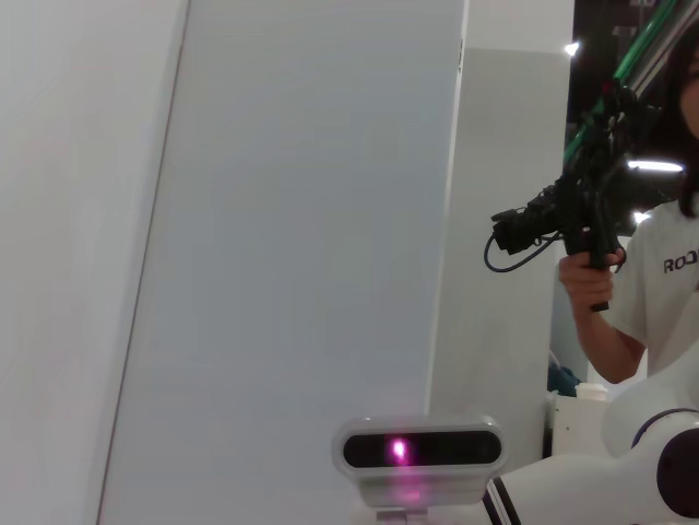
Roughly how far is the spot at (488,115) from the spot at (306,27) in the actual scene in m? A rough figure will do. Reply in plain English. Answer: Looks like 1.11 m.
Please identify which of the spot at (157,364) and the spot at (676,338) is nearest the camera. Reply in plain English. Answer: The spot at (157,364) is the nearer one.
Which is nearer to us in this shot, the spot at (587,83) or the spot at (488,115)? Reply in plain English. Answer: Pretty sure it's the spot at (488,115).
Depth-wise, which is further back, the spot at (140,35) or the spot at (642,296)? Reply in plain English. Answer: The spot at (642,296) sits farther back.
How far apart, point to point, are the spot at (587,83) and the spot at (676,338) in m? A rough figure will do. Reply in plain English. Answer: It's about 4.39 m.
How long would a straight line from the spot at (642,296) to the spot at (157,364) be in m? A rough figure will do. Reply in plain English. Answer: Close to 0.78 m.
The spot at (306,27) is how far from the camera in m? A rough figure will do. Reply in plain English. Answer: Close to 0.92 m.
